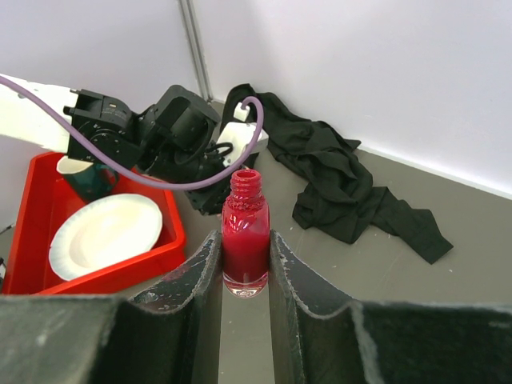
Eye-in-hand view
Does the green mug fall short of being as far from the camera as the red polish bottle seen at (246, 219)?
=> no
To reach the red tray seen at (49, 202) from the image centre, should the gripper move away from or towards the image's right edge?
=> away from
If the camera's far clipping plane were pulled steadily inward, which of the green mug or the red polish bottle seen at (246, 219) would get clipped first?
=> the green mug
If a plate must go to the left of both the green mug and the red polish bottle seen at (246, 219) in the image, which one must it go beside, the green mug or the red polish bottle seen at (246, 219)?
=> the green mug
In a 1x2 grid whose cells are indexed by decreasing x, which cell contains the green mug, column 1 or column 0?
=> column 1
